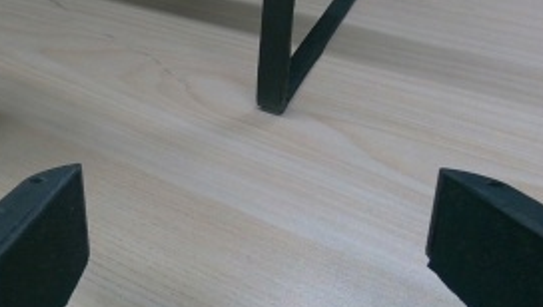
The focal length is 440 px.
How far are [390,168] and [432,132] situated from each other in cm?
2.6

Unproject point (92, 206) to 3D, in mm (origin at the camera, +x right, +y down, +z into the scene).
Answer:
(-48, 14, 112)

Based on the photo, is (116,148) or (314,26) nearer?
(116,148)

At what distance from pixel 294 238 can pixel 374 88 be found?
0.08 metres

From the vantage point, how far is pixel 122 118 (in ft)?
0.47

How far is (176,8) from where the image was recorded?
212mm

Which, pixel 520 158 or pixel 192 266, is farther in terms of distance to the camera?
pixel 520 158

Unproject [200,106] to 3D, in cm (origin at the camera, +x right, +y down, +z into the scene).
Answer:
(-2.5, -1.6, 15.1)

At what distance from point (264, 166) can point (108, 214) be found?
4.7 centimetres

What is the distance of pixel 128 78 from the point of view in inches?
6.31

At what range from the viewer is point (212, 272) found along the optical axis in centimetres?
10.1

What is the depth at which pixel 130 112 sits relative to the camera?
0.14 meters

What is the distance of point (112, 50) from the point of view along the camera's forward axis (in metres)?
0.18

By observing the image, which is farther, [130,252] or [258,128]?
[258,128]

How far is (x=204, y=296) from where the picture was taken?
9.6cm

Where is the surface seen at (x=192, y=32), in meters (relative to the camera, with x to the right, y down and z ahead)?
(-0.036, -0.054, 0.193)

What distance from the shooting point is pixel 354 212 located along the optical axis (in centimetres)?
12.0

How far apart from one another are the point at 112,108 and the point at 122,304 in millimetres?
76

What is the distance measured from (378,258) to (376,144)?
0.04 meters

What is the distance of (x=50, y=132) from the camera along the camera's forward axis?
134mm
